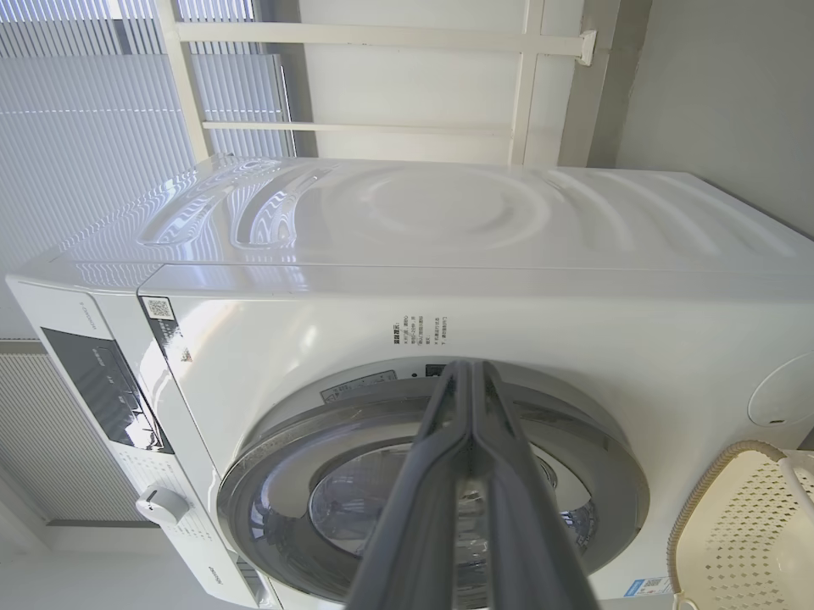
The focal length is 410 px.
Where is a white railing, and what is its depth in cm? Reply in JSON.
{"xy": [181, 32], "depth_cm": 81.3}
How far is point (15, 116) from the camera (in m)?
0.929
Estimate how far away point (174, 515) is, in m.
0.428
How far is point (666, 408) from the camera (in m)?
0.407
